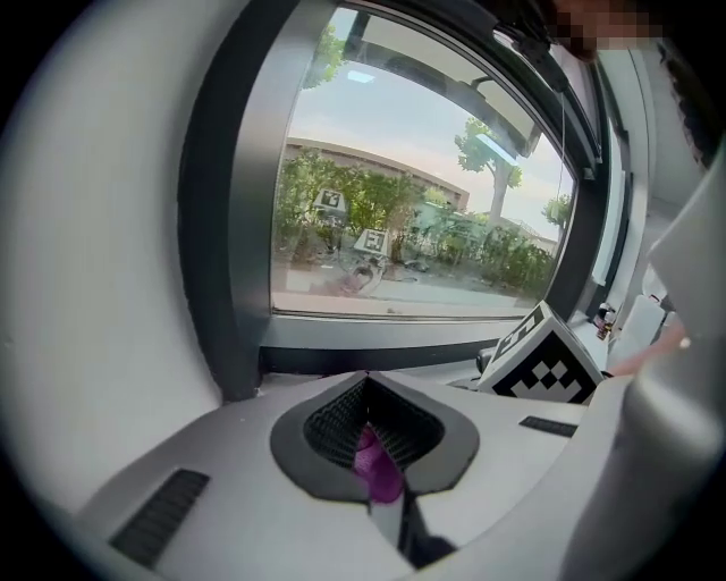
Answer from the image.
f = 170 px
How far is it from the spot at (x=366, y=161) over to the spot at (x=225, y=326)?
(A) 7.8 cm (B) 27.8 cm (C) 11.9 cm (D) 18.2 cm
B
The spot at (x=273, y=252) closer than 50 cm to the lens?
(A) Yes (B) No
A
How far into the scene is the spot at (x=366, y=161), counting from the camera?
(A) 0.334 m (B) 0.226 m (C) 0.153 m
B
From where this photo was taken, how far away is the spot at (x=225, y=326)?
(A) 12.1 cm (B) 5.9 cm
A
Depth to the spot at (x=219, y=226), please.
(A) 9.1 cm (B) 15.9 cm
A
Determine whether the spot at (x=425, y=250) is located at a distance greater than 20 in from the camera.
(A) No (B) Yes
A
